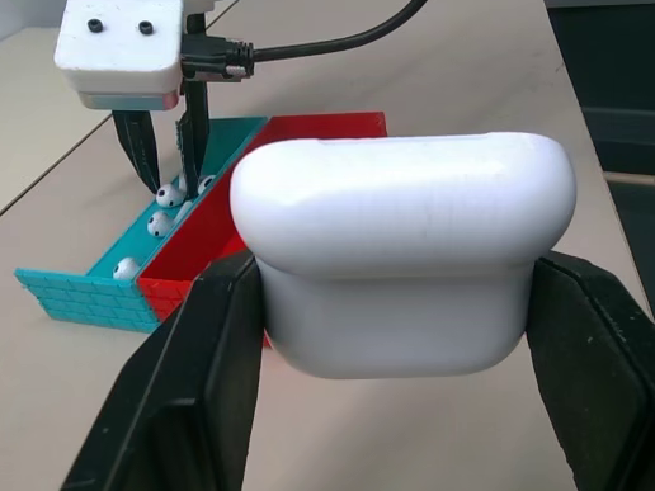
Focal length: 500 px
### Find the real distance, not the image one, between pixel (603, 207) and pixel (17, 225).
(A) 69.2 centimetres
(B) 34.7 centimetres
(B)

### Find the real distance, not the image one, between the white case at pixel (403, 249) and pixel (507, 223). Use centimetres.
1.5 centimetres

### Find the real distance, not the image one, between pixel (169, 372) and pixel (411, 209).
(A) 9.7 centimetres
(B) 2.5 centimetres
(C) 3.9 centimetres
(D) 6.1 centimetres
(C)

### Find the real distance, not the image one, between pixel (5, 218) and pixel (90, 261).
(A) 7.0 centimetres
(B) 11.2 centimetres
(B)

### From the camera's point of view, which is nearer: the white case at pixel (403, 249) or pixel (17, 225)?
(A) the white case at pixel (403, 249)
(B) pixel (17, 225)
(A)

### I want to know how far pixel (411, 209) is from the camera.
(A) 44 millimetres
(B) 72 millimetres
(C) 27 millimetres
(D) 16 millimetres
(B)

